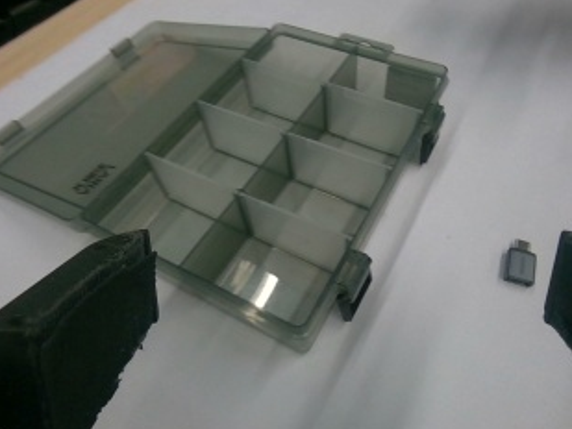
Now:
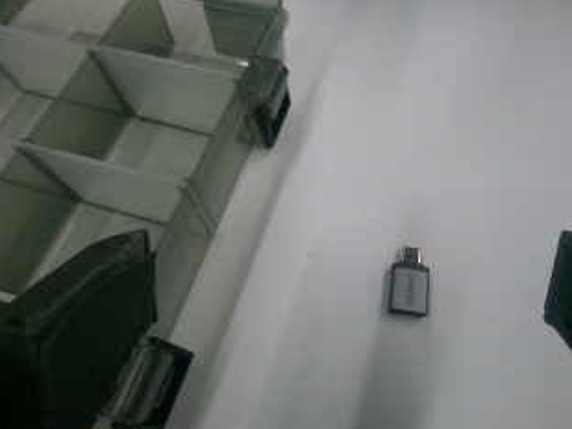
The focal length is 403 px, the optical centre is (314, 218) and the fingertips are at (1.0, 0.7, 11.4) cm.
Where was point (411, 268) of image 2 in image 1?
[523, 252]
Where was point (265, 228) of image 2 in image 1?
[417, 216]
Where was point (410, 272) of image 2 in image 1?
[522, 255]
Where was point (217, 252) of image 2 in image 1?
[384, 223]
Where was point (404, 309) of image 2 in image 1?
[517, 278]
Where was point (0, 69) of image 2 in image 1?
[246, 89]
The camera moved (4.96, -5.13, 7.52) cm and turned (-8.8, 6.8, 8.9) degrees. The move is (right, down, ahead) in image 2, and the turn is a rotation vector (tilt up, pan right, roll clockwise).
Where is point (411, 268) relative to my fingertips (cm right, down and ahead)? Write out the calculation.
Match in image 1: (523, 252)
Lens distortion: small
Corrected for the turn = (523, 252) rotated by (8.8, -6.8, -8.9) degrees = (464, 162)
Parallax in y = 162 - 268 = -106 px
Pixels from centre = 162 - 218 = -56 px
Depth = (focal length * move down - pixels from centre * move ahead) / parallax = (403 * (-5.13) - (-56) * 7.52) / (-106) = (-2067.39 - (-421.12)) / (-106) = -1646.27 / (-106) = 15.5 cm
Right of the camera = (x - centre x) * depth / focal length = (411 - 314) * 15.5 / 403 = 3.7 cm
Down from the camera = (y - centre y) * depth / focal length = (268 - 218) * 15.5 / 403 = 1.9 cm
From the fingertips = (right, down, depth) - fingertips = (3.7, 1.9, 15.5) - (1.0, 0.7, 11.4) = (2.7, 1.2, 4.1) cm
Between the fingers? no
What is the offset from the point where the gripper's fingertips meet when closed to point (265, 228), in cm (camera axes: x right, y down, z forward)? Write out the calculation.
Match in image 1: (417, 216)
Lens distortion: small
Corrected for the turn = (417, 216) rotated by (8.8, -6.8, -8.9) degrees = (362, 142)
Parallax in x = 362 - 265 = 97 px
Pixels from centre = 362 - 314 = 48 px
Depth = (focal length * move right - pixels from centre * move ahead) / parallax = (403 * 4.96 - 48 * 7.52) / 97 = (1998.88 - 360.96) / 97 = 1637.92 / 97 = 16.9 cm
Right of the camera = (x - centre x) * depth / focal length = (265 - 314) * 16.9 / 403 = -2.1 cm
Down from the camera = (y - centre y) * depth / focal length = (228 - 218) * 16.9 / 403 = 0.4 cm
From the fingertips = (right, down, depth) - fingertips = (-2.1, 0.4, 16.9) - (1.0, 0.7, 11.4) = (-3.1, -0.3, 5.5) cm
Between the fingers? no
